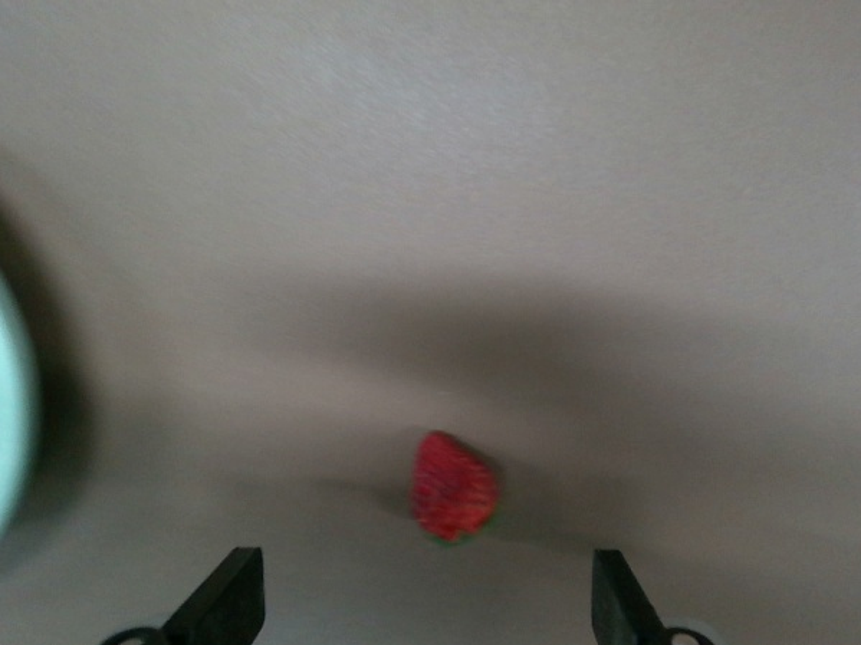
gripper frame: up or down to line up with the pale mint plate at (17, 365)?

Up.

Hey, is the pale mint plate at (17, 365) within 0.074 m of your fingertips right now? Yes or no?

No.

